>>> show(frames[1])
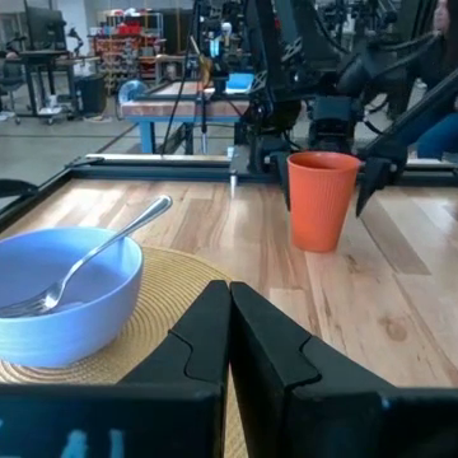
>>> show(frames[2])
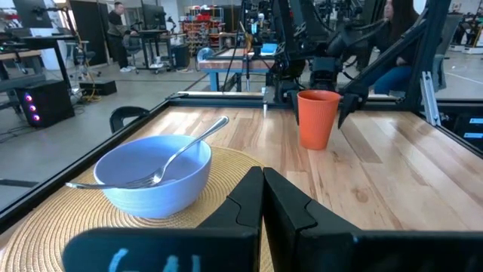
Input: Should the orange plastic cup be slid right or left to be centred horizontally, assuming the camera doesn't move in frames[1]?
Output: left
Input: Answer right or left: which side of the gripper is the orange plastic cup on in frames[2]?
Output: right
